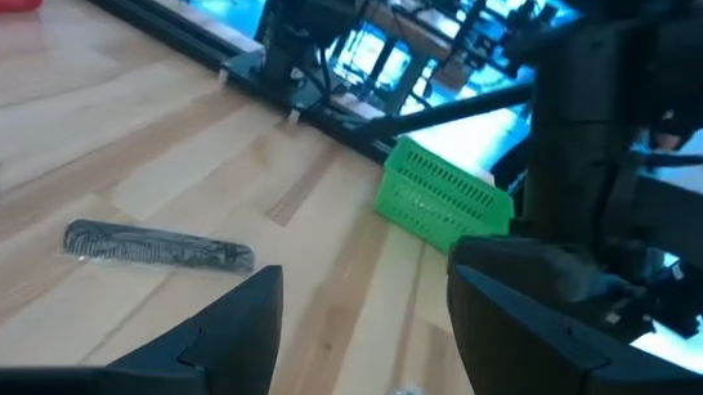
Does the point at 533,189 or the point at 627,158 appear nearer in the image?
the point at 627,158

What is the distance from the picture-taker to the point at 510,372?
0.076 metres

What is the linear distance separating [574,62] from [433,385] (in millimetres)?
235

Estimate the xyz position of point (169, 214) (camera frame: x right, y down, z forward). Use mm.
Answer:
(-144, 13, 324)

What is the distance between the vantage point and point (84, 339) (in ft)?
0.725

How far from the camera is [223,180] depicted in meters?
0.389

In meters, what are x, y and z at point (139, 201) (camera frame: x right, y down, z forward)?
(-0.167, 0.003, 0.321)

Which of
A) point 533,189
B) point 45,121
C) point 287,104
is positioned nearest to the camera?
point 533,189

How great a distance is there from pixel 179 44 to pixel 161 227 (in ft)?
1.155

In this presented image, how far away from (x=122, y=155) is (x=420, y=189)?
0.282 m

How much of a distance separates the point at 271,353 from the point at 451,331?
12.21 inches

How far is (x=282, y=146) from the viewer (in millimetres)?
490

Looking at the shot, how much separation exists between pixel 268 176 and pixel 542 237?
27.6 cm

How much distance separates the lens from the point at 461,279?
0.098 metres

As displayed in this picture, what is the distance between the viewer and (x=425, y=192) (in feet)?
1.424

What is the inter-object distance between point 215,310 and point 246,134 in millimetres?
420

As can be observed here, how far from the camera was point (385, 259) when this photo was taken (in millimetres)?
407

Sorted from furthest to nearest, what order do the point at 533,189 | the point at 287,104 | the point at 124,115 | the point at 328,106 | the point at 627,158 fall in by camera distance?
the point at 328,106, the point at 287,104, the point at 124,115, the point at 533,189, the point at 627,158

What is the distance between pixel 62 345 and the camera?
0.701 ft

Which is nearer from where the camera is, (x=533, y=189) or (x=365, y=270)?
(x=533, y=189)

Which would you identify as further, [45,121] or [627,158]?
[45,121]

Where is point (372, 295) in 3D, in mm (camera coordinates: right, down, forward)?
(18, 84, 358)

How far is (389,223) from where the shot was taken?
46.2cm
